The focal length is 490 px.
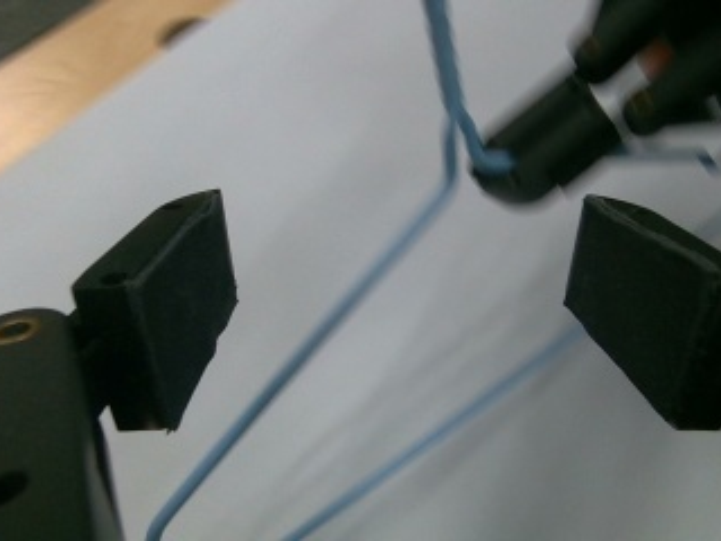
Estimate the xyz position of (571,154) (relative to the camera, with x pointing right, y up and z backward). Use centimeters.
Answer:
(6.0, 3.3, -13.6)

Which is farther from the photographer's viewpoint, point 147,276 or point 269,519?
point 269,519

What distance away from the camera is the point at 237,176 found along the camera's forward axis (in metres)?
0.291

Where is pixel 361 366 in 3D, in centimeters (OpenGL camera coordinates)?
(0.1, -4.7, -24.2)

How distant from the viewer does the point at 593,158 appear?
0.142 m

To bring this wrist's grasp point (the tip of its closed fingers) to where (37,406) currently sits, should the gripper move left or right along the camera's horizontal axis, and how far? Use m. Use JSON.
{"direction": "left", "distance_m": 0.046}

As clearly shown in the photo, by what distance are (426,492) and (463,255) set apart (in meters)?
0.124

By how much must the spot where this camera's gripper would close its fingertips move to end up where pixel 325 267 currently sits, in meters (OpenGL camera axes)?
(-0.026, -0.003, -0.159)

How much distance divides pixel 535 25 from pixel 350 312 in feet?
0.901

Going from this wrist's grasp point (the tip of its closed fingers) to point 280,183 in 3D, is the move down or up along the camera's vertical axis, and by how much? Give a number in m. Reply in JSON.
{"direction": "up", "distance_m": 0.047}

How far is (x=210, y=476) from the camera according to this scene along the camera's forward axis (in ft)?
0.709

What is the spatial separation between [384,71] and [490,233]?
0.465 feet

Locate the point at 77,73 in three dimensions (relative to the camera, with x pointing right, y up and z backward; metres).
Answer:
(-0.200, 0.140, -0.350)

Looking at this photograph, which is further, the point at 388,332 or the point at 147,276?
the point at 388,332

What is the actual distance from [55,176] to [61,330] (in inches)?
10.13

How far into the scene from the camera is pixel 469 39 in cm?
35.7

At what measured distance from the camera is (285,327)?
0.249 meters

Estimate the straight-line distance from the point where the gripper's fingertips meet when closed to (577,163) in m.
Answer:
0.070

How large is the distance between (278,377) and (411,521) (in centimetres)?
8.8

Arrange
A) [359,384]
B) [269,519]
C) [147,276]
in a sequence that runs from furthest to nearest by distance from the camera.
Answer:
[359,384]
[269,519]
[147,276]

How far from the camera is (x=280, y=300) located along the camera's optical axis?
25.6cm

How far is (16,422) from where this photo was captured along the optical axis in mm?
57

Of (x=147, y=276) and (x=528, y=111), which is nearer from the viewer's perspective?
(x=147, y=276)

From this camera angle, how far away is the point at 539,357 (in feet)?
0.814

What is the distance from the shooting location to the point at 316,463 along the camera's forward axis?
0.723 feet

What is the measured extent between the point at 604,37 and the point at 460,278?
0.149 metres

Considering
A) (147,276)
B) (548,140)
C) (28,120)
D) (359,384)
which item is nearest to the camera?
(147,276)
